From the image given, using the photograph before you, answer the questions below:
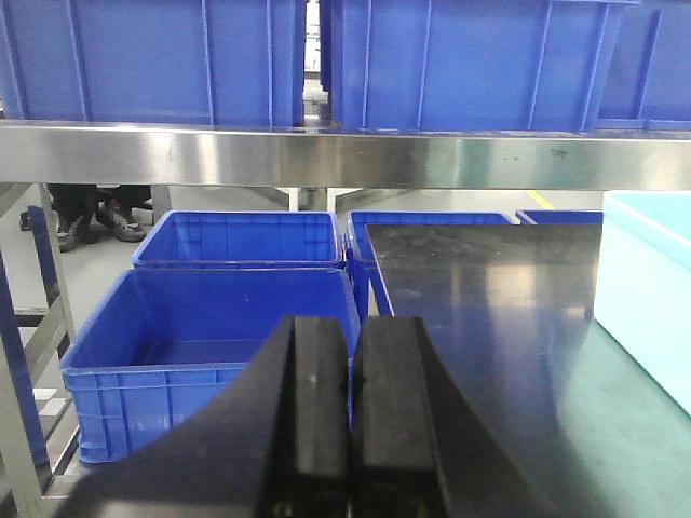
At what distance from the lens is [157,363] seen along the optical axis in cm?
99.1

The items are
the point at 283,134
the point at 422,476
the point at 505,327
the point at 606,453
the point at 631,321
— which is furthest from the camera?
the point at 283,134

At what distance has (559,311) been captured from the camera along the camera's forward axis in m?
0.446

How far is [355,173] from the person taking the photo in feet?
1.913

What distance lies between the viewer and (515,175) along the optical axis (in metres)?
0.601

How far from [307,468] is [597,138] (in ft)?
2.023

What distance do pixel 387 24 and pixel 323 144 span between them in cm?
15.4

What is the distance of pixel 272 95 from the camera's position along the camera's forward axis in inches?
23.42

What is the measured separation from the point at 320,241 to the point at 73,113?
0.747 metres

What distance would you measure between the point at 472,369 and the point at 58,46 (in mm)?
516

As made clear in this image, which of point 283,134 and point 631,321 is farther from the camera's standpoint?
point 283,134

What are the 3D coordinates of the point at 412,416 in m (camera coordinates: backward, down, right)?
(-0.085, 0.029, 0.013)

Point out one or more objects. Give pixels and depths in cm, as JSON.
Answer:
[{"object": "dark mat", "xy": [485, 312], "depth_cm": 44.2}, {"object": "shelf", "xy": [324, 160], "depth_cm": 57.6}]

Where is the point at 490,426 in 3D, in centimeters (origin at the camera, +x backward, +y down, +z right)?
(-31.9, 11.4, 9.4)

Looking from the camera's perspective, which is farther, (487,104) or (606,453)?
(487,104)

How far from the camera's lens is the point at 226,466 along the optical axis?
6.4 cm

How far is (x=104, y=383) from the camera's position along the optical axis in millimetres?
774

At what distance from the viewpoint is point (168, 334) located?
3.393 ft
